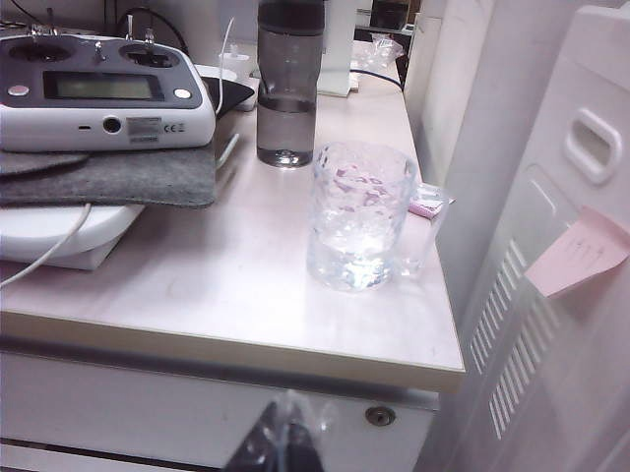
If the robot picked up the mug, it would carry it to the grey remote controller by moving it to the left in the frame.
direction to move the dark grey bottle to reach the grey remote controller, left or right: left
Toward the mug, the dark grey bottle must move in the image in this vertical direction: down.
the mug is the destination; in depth from the camera, the dark grey bottle goes closer
Vertical direction of the mug from the grey remote controller in the frame: down
